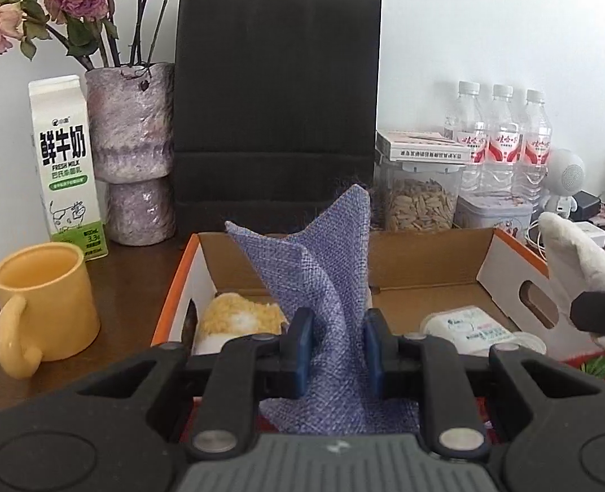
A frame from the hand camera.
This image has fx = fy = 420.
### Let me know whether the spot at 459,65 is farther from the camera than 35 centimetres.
Yes.

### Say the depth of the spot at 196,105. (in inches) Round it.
I'd estimate 19 inches.

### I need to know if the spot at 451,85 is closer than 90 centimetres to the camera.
Yes.

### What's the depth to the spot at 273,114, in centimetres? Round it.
Looks like 50 centimetres.

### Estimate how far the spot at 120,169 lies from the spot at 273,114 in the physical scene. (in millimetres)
Roughly 207 millimetres in a straight line.

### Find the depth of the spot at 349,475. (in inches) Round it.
Close to 2 inches.

